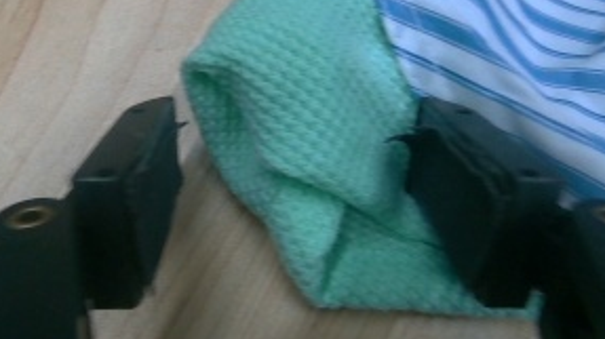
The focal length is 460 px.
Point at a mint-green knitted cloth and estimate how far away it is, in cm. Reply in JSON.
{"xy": [302, 102], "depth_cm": 8.7}
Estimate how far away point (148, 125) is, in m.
0.084
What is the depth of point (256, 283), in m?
0.100
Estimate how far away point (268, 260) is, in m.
0.103
